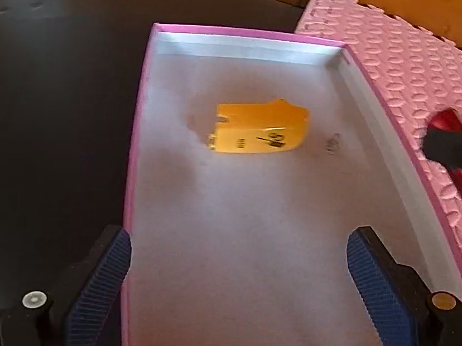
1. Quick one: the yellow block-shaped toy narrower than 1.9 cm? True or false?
False.
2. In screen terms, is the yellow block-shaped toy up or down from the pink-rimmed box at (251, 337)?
Up.
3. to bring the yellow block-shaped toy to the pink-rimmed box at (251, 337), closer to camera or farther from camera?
Closer.
